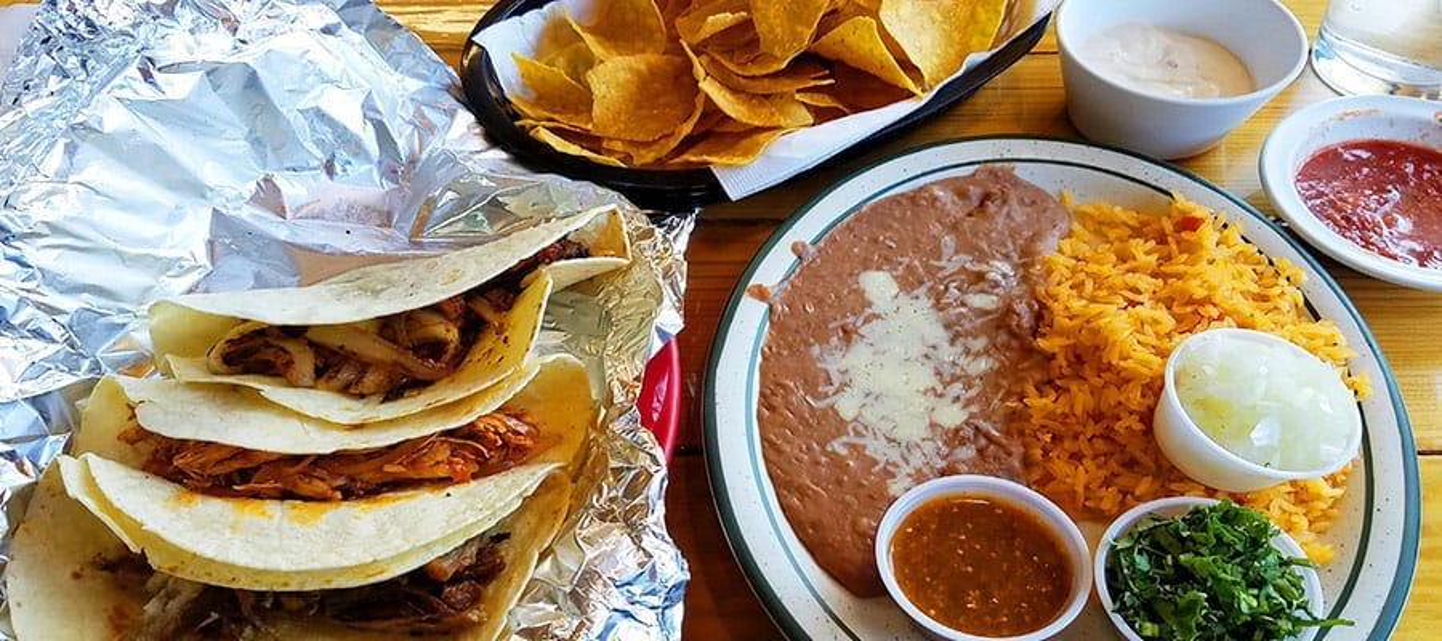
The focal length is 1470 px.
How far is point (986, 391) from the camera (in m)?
0.519
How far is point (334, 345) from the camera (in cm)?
47.8
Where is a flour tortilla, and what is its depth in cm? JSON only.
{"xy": [327, 436], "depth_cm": 44.3}
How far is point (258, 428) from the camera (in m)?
0.439
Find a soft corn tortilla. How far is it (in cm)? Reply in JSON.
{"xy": [311, 524], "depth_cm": 42.4}
